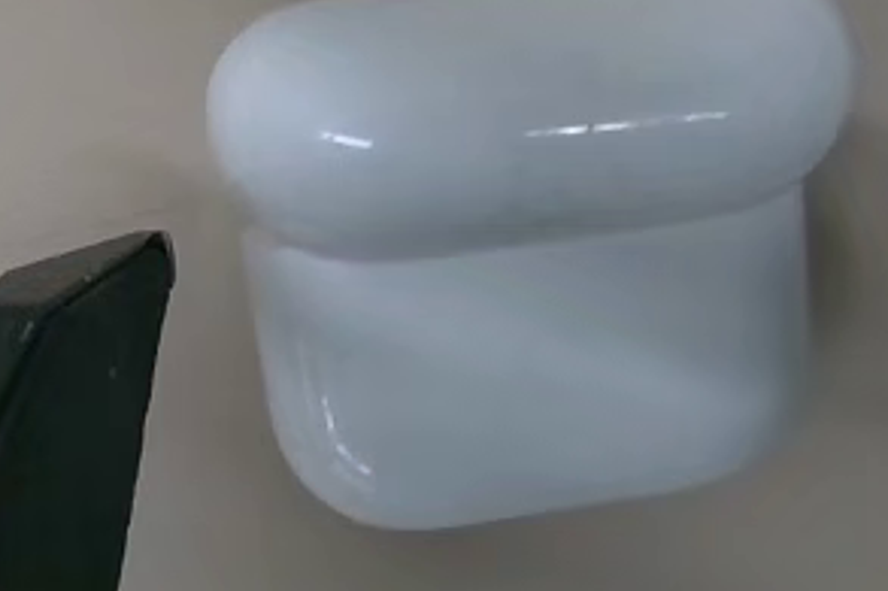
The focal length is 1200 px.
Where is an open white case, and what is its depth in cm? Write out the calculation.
Location: (522, 253)
Edge pixels: (250, 281), (803, 210)
Apparent span = √((803 - 250)² + (281 - 210)²) = 558 px
Actual span ≈ 4.8 cm
Distance = focal length · actual span / apparent span = 1200 · 4.8 / 558 = 10.3 cm
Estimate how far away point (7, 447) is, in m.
0.07
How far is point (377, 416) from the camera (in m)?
0.10
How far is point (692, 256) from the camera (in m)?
0.10
